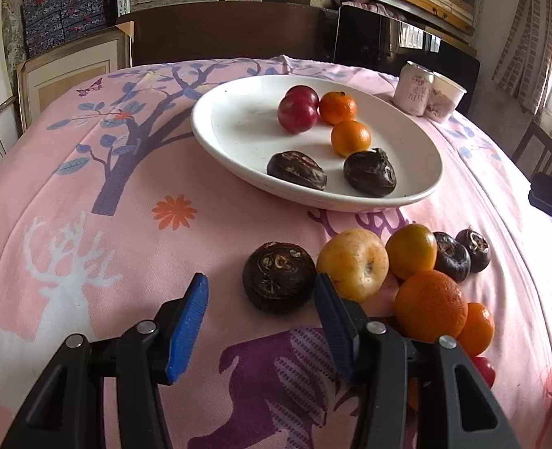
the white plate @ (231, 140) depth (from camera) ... 22.7 centimetres
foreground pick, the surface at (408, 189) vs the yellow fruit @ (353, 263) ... the yellow fruit @ (353, 263)
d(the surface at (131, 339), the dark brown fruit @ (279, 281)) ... 7.7 centimetres
